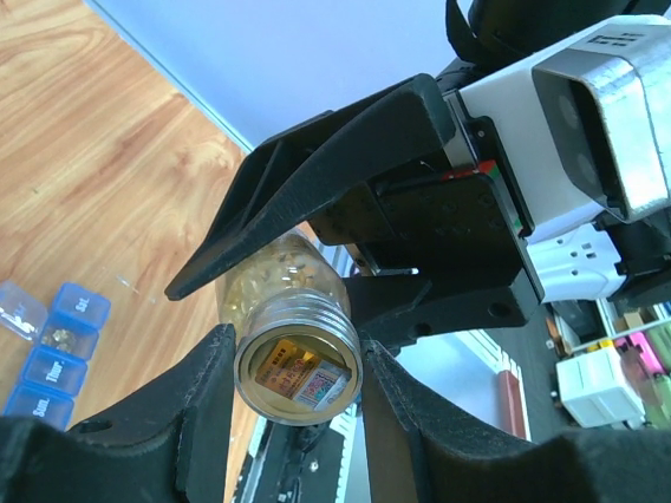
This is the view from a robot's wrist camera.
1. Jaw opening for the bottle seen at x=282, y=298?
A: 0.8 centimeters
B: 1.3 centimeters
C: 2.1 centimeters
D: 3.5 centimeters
D
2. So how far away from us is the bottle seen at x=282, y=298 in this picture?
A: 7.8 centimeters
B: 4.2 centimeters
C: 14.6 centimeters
C
